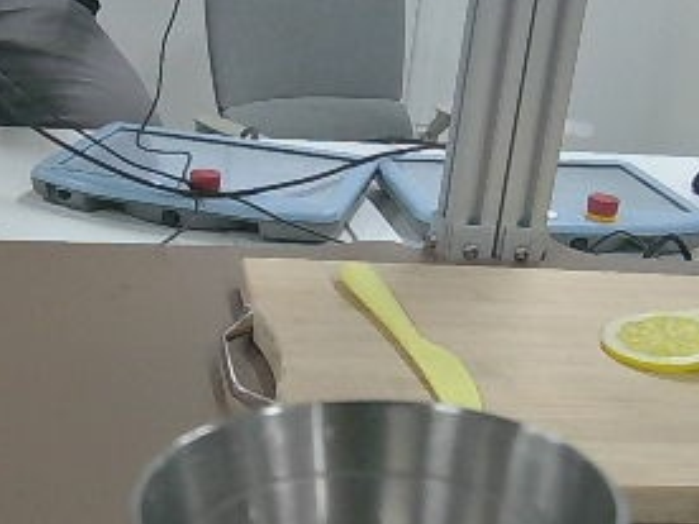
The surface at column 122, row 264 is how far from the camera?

0.658 m.

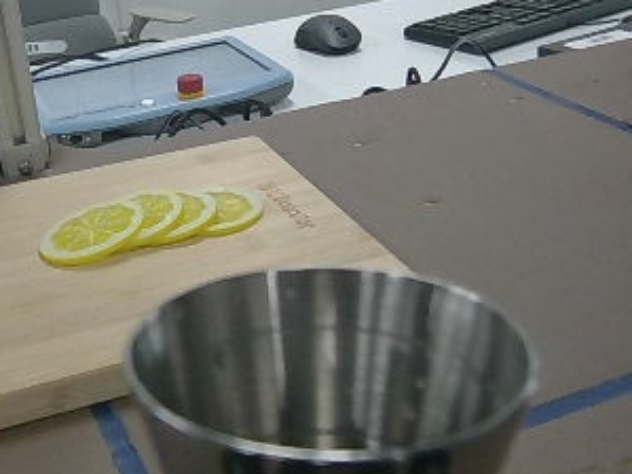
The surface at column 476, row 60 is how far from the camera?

1.206 m.

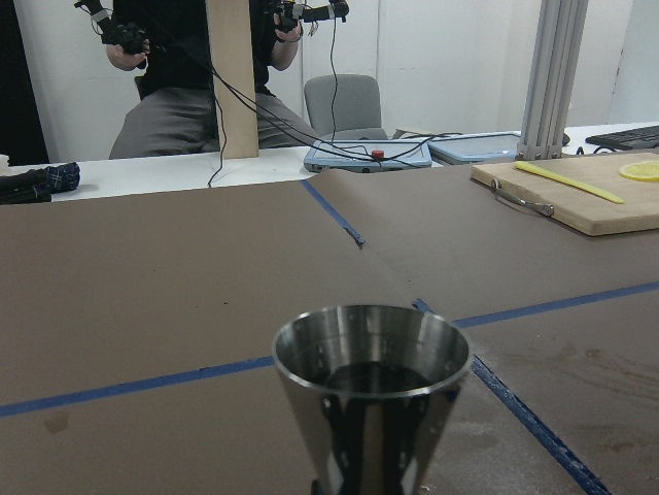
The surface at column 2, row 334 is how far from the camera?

0.341 m.

